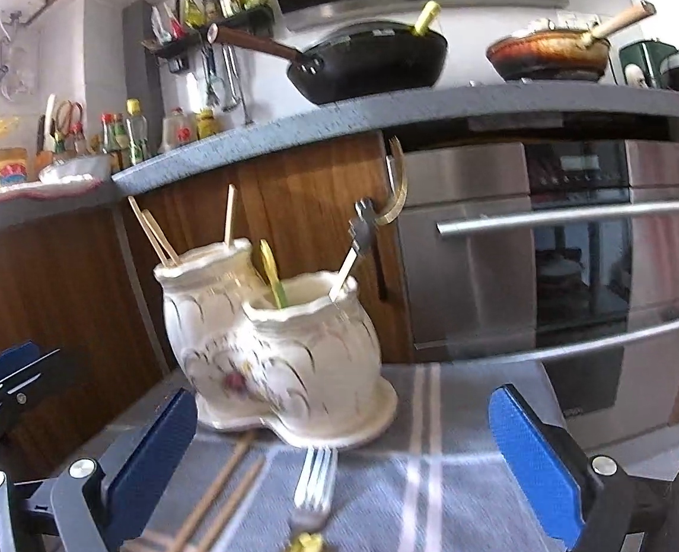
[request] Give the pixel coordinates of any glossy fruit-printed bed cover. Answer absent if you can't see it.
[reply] absent
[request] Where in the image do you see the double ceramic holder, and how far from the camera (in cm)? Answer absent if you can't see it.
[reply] (x=279, y=353), 22.0 cm
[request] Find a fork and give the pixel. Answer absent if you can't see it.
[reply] (x=312, y=487)
